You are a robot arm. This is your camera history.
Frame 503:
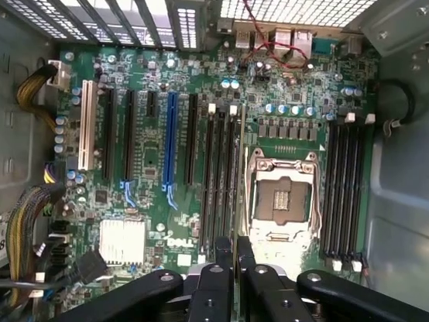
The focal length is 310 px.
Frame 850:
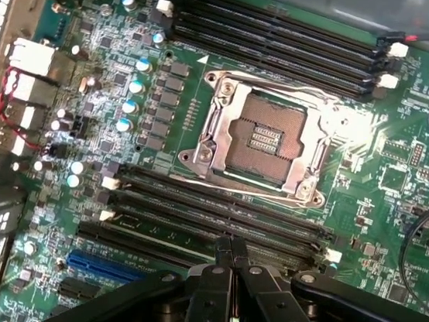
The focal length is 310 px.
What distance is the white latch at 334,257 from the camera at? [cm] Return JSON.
{"estimate_cm": 19.1}
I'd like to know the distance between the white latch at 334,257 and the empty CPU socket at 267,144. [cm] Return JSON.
{"estimate_cm": 8.2}
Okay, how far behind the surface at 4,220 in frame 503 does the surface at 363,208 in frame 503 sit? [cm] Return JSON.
{"estimate_cm": 7.7}
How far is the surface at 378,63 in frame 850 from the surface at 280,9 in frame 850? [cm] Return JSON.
{"estimate_cm": 7.2}
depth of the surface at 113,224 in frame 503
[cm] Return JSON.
{"estimate_cm": 29.6}
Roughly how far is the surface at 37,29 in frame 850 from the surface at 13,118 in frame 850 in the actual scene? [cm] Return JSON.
{"estimate_cm": 5.9}
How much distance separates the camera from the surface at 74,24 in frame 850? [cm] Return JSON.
{"estimate_cm": 20.2}
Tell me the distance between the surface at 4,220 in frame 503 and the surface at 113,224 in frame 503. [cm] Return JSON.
{"estimate_cm": 9.1}
